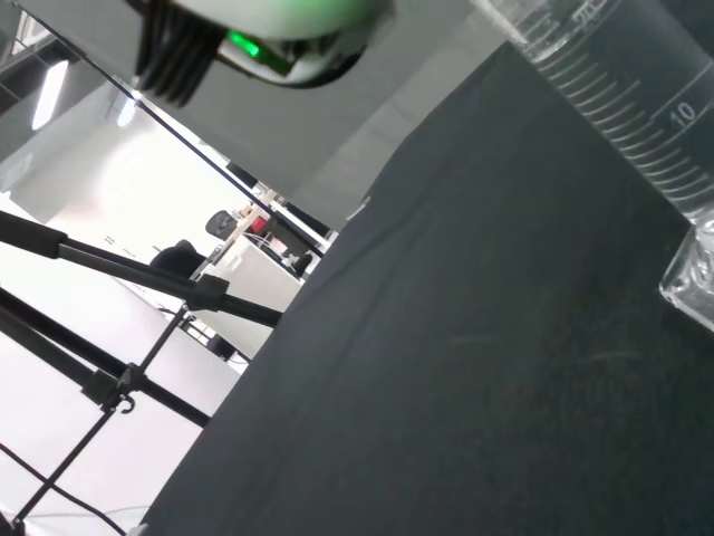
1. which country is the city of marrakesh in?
marrakesh is in morocco.
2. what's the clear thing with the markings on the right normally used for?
measuring liquid volumes
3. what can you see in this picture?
there's a clear graduated cylinder on a dark surface, part of a white gripper with a green light, some black poles, and a bright room with office chairs and ceiling lights behind.
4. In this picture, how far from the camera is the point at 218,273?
about 2.74 metres
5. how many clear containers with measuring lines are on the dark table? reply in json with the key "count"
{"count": 1}
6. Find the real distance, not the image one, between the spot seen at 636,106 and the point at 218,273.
about 2.67 metres
